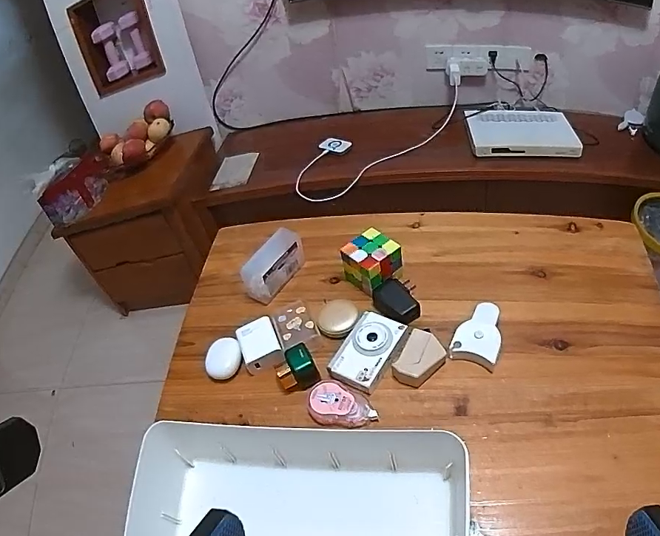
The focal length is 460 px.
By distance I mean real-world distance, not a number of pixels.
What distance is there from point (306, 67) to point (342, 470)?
1301 mm

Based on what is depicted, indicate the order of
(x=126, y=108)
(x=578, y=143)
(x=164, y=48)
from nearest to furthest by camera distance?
(x=578, y=143) < (x=164, y=48) < (x=126, y=108)

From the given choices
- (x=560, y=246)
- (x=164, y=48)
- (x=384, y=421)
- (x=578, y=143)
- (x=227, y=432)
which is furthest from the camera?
(x=164, y=48)

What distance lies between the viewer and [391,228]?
0.635 m

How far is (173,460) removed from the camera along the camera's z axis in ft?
1.397

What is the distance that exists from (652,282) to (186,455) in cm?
60.8

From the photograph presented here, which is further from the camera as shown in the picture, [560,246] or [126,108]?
[126,108]

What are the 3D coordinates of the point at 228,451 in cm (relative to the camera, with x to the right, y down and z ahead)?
(-10.8, 17.5, 42.3)

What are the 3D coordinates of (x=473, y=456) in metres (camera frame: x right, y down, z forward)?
(0.135, 0.179, 0.394)

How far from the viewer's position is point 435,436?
1.132 ft

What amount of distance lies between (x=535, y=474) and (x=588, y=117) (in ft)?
4.441

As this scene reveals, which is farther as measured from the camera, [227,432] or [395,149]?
[395,149]

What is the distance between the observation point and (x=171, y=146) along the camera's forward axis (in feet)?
4.570

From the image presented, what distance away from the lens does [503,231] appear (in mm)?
594

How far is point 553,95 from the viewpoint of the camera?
52.08 inches

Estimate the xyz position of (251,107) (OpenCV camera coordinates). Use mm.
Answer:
(-292, -565, 1517)

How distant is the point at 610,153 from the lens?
3.789 feet

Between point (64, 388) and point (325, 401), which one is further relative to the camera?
point (64, 388)

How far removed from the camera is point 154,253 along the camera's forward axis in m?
1.343

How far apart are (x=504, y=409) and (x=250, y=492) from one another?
0.274 m

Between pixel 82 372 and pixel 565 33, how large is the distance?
6.321 ft

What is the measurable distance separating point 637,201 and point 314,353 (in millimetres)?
1077

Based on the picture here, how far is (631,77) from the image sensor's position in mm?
1196
